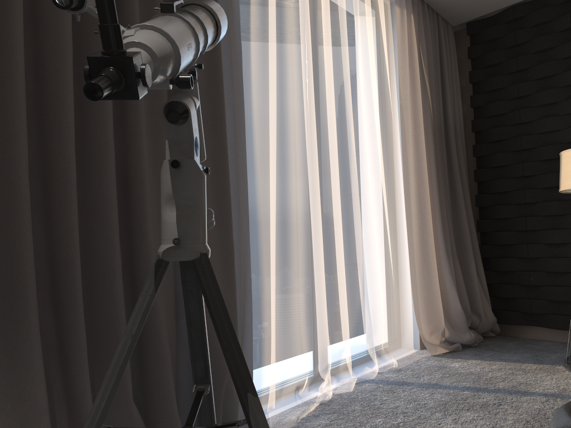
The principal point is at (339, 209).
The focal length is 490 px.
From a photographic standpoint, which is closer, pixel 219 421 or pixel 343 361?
pixel 219 421

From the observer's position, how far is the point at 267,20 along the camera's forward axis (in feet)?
7.18

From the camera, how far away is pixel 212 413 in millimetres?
1161

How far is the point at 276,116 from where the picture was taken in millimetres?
2286

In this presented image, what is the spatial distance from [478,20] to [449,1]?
1.39ft

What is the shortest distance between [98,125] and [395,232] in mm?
2037

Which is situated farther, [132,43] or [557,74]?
[557,74]

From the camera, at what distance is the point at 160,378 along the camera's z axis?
56.8 inches

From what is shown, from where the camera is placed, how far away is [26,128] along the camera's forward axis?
1275 mm

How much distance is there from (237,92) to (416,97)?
1.70 m

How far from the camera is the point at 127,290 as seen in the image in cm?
151

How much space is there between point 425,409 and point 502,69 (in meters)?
2.67

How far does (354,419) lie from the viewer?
2089 millimetres

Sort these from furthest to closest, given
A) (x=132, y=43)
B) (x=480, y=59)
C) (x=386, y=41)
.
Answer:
(x=480, y=59) → (x=386, y=41) → (x=132, y=43)

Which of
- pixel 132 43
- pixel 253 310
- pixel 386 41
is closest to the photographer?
pixel 132 43

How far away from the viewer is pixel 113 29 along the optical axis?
0.61 metres

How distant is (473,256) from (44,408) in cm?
293

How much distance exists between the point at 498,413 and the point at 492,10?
9.76ft

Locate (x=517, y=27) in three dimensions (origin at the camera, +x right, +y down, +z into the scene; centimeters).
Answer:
(135, -137, 371)

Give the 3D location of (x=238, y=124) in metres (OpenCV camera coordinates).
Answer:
(-0.40, -0.33, 1.93)

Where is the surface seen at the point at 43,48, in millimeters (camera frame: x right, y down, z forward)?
(-818, -444, 1358)

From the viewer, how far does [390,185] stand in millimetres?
3101
